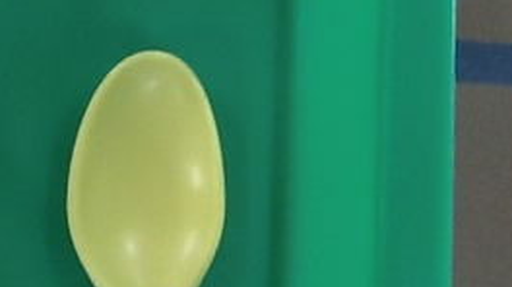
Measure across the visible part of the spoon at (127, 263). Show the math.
True span ≈ 2.6 cm
Edge pixels: (82, 263), (210, 263)
Apparent span = 210 − 82 = 128 px
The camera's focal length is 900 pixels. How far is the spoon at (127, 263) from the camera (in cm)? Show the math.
Distance from the camera = focal length × true span / apparent span = 900 × 2.6 / 128 = 18.3 cm
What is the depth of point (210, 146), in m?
0.188
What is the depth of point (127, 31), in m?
0.196
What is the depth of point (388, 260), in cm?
17.6
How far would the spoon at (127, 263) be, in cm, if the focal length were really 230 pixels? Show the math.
Distance from the camera = focal length × true span / apparent span = 230 × 2.6 / 128 = 4.7 cm
